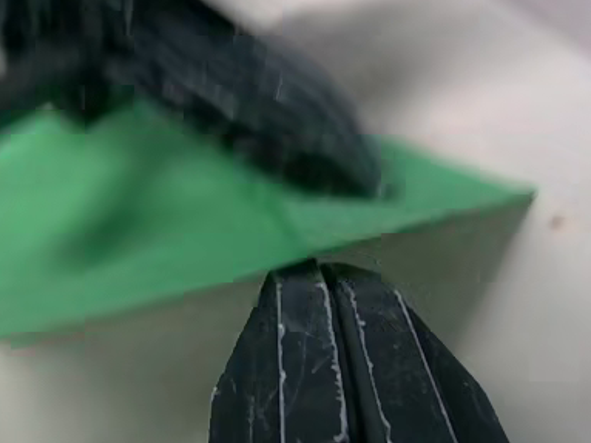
Q: how far away is the point at (170, 209) from the camera in this shot
Reply in plain English.
A: It's 155 mm away.
Q: Estimate the camera's range to the point at (443, 108). Reply in plain English.
A: Maybe 187 mm.
Q: Using depth, how far is the point at (327, 314) from the point at (443, 108)? Reply in plain English.
A: ~128 mm
Q: How far into the scene is the point at (327, 314), counting from the camera? Reply in plain English.
A: The point at (327, 314) sits about 75 mm away.
Q: Check whether the distance from the camera to the point at (318, 16) is below 330 mm. Reply YES or NO.
A: YES
Q: What's the depth to the point at (232, 442)? Reply in plain English.
A: It's about 63 mm away.
